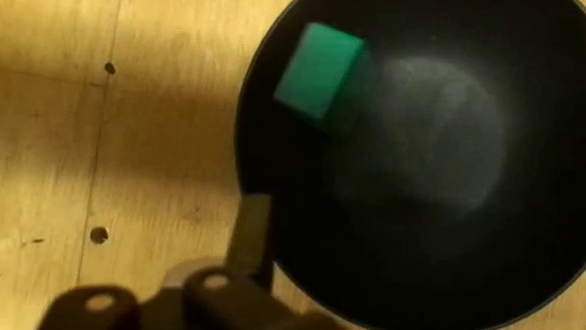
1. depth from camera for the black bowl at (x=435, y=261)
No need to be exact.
318 millimetres
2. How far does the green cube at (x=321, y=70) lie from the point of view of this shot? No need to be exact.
287 millimetres
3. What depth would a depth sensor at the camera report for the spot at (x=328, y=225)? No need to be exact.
324 millimetres
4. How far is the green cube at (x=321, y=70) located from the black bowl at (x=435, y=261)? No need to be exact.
112 millimetres
